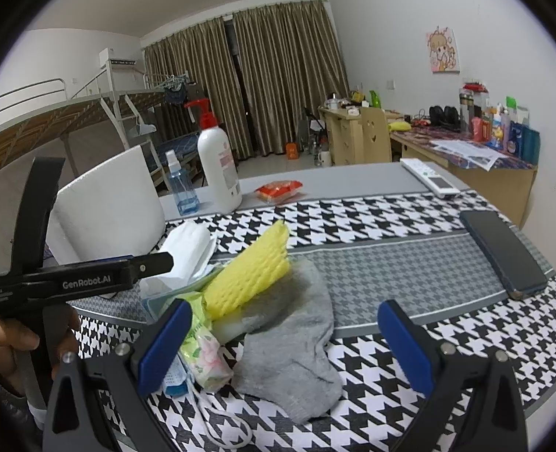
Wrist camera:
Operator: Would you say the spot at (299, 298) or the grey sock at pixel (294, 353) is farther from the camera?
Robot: spot at (299, 298)
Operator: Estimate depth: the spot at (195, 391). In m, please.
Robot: 0.124
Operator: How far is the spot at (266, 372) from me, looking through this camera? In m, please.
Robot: 0.134
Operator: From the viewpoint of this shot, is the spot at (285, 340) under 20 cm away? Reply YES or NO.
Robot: YES.
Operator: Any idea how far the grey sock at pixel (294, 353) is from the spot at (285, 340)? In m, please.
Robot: 0.015
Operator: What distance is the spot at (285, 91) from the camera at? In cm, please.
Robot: 321.8
